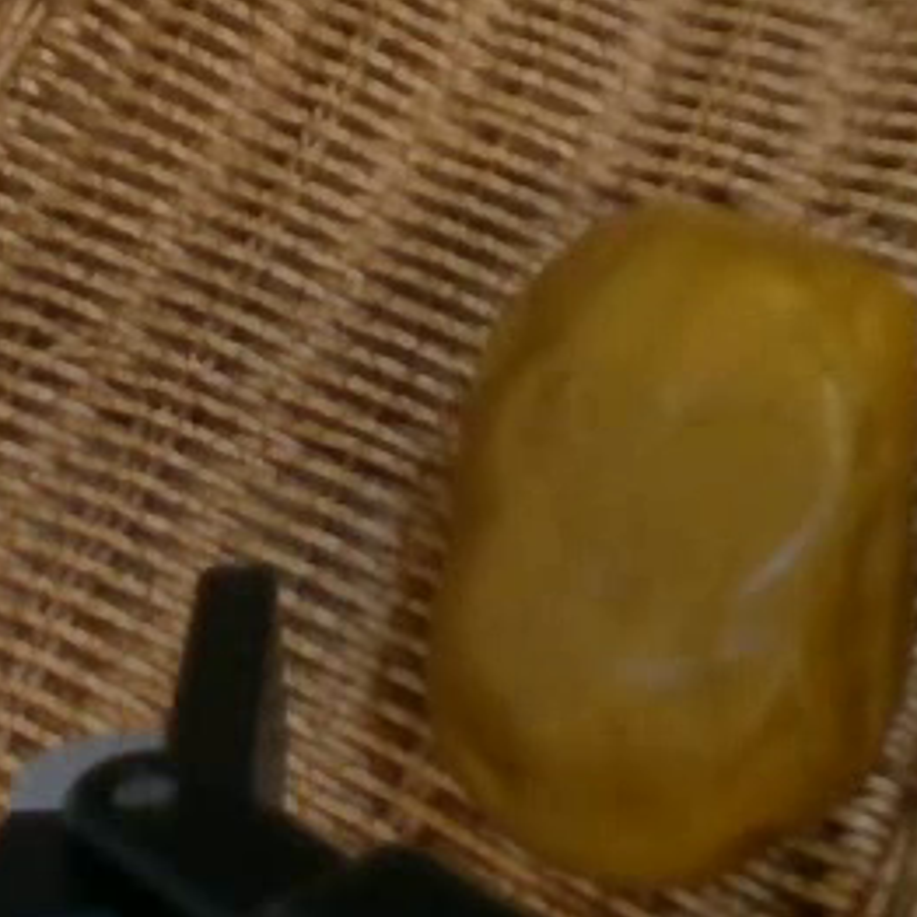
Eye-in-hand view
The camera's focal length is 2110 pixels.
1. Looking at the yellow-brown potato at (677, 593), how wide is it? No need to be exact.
0.06 m.
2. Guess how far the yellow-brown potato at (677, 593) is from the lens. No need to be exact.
0.25 m.
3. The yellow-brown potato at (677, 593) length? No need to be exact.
0.09 m.
